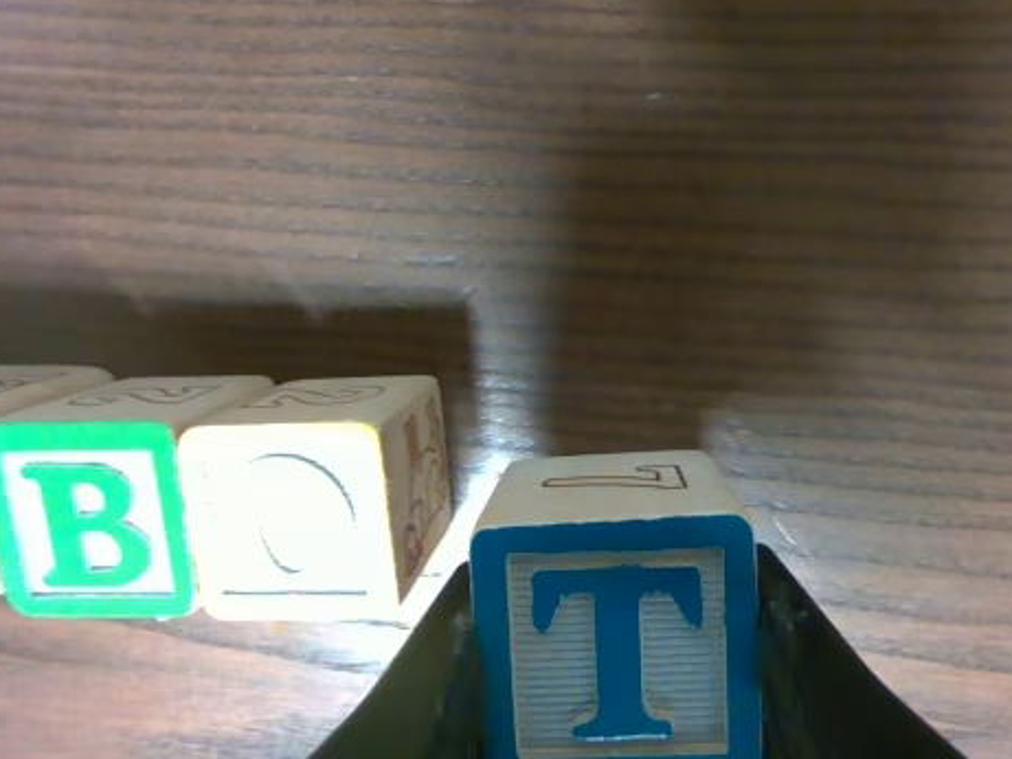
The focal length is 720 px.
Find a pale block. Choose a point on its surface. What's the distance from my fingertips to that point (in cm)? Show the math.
Where the fingertips would meet: at (595, 622), depth ≈ 9.5 cm
Pale block: at (615, 584), depth ≈ 7.4 cm
Ahead = object depth − fingertip depth = 7.4 − 9.5 = -2.1 cm
Right of the fingertips ≈ 0.2 cm
Down from the fingertips ≈ -1.2 cm
Distance = √(ahead² + right² + down²) = √((-2.1)² + 0.2² + (-1.2)²) = 2.4 cm
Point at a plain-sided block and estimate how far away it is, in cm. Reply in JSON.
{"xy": [312, 466], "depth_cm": 9.9}
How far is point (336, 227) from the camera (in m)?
0.122
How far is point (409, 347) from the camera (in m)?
0.126
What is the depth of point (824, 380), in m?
0.122
